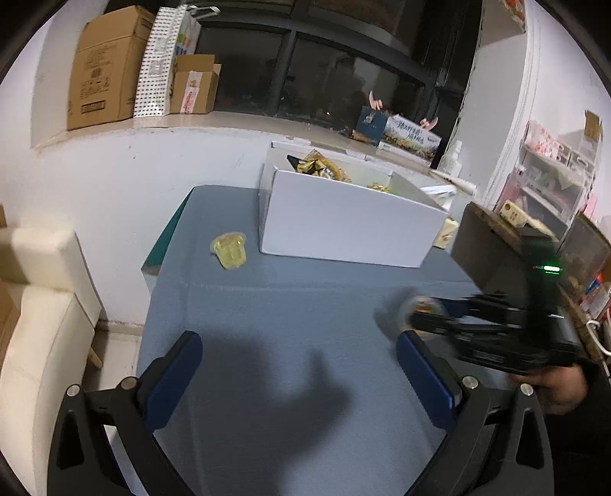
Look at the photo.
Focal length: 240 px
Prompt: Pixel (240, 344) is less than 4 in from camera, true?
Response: no

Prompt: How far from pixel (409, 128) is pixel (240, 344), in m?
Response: 0.961 m

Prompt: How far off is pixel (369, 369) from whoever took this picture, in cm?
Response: 21.6 cm

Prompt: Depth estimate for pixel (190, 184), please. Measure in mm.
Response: 458 mm

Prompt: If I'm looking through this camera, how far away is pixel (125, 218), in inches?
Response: 18.0 in

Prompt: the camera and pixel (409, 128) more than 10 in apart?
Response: yes

